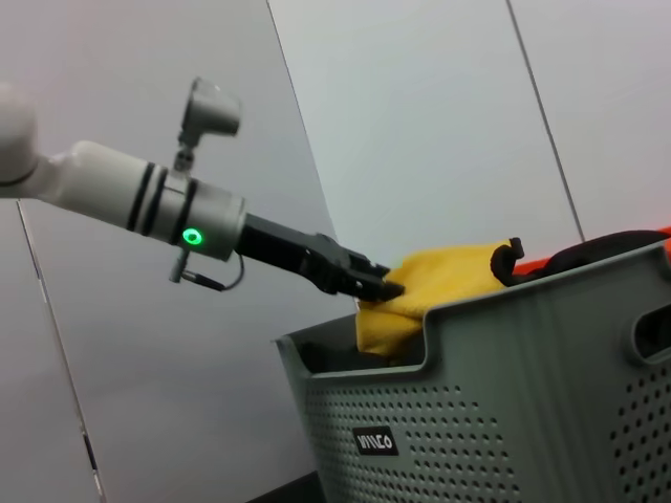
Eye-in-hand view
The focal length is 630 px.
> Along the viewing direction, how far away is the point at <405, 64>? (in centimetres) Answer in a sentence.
The distance from the camera to the point at <405, 64> is 77.3 centimetres.
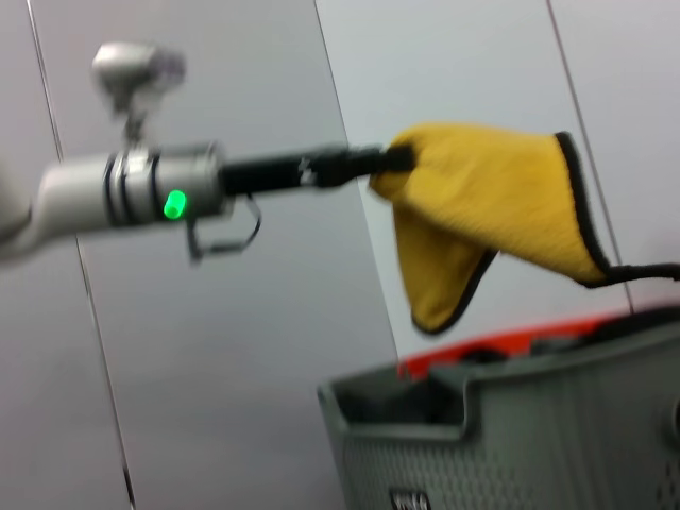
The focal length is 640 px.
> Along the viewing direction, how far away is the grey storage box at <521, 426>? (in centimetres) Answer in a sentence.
The distance from the camera to the grey storage box at <521, 426> is 38.7 centimetres.
